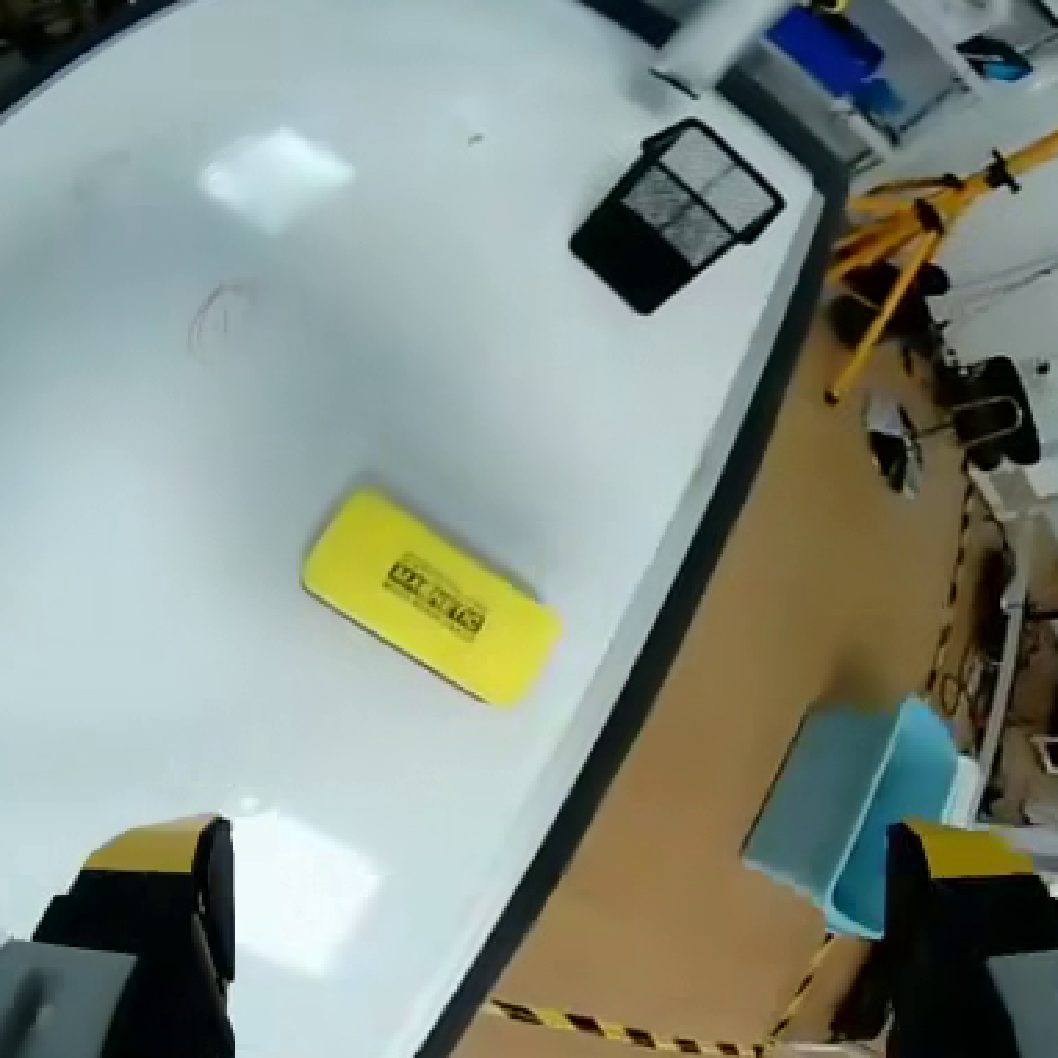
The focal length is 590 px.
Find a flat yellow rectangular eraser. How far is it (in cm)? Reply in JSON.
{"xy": [430, 594], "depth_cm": 23.9}
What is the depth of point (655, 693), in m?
0.321
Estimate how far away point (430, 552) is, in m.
0.241
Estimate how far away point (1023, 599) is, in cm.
186.3
